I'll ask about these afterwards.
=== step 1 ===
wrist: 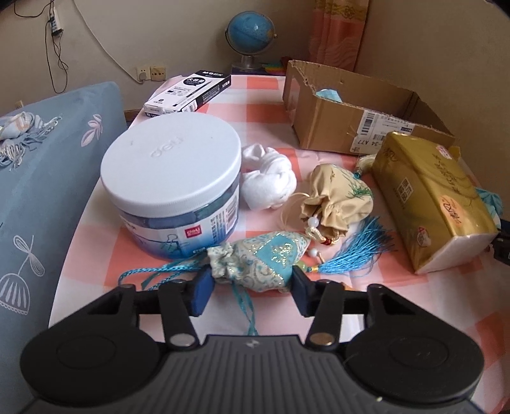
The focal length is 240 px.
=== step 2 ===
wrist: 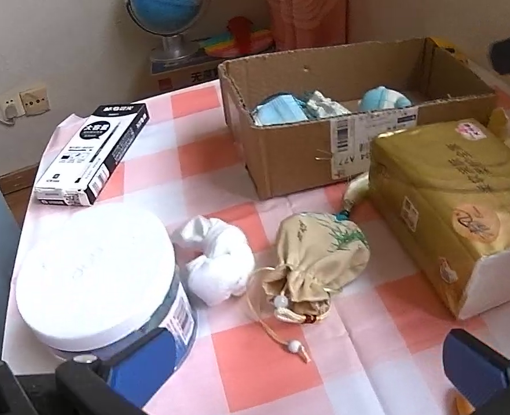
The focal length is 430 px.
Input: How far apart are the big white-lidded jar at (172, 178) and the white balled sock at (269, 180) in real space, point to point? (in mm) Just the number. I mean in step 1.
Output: 77
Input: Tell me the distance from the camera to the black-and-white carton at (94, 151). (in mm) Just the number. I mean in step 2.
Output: 413
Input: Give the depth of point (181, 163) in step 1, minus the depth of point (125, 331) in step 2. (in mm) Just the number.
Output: -66
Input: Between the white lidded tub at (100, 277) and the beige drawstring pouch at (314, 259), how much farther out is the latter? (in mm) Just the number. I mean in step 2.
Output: 48
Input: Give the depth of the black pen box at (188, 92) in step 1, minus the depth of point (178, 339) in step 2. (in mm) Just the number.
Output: 69
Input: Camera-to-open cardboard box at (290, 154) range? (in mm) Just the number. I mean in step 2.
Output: 321
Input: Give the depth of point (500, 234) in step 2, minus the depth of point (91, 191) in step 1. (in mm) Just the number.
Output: -382
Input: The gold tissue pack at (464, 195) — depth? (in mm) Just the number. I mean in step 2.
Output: 240
